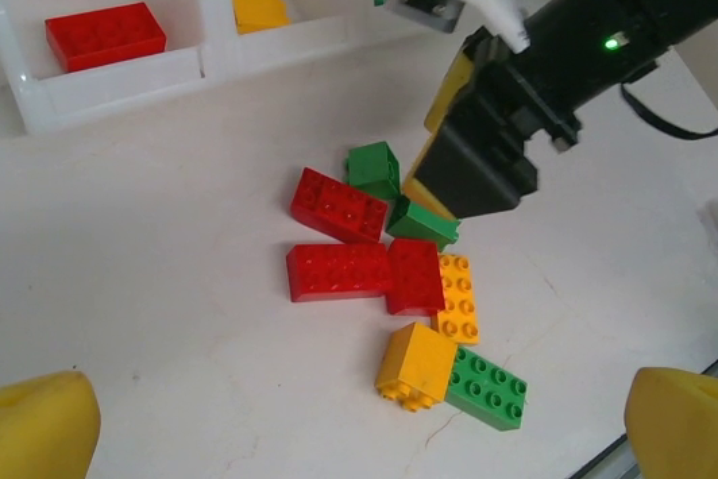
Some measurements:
Operator: In image terms, which way, right or left, should the gripper shift to go from the green brick seen at (483, 390) over to the red plastic brick seen at (109, 35)?
Robot: left
Operator: For someone standing across from the camera and looking straight back at it, is the red plastic brick seen at (109, 35) to the left or right of the green brick seen at (483, 390)?
Robot: right
Operator: If paint floods the photo upward from the bottom, does the green brick seen at (483, 390) stay clear of it longer than the red plastic brick seen at (109, 35)?
Robot: no
